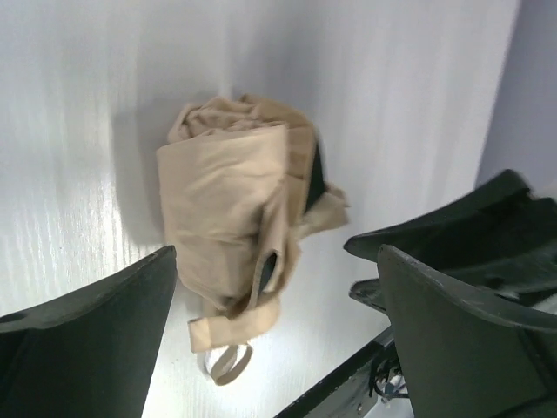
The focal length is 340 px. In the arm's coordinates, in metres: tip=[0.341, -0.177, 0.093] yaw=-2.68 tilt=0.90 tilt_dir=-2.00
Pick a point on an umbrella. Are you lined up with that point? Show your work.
Umbrella: at (228, 231)
Where the gripper would land, going straight down: (222, 224)
Gap right in the image ≈ 0.003 m
Gap up in the image ≈ -0.005 m
Image right, in the arm's axes = (cos(yaw), sin(yaw)) = (cos(-2.68), sin(-2.68)) = (-0.895, -0.445)
Image up, in the arm's axes = (-sin(yaw), cos(yaw)) = (0.445, -0.895)
Move = gap right × image right + gap up × image up = 0.003 × (-0.895, -0.445) + (-0.005) × (0.445, -0.895) = (-0.005, 0.003) m
Target = tip + move = (0.341, -0.177) + (-0.005, 0.003) = (0.336, -0.174) m
Length of the move = √((-0.005)² + 0.003²) = 0.006 m
Lined up (within 0.02 m)? 0.006 < 0.02, so yes
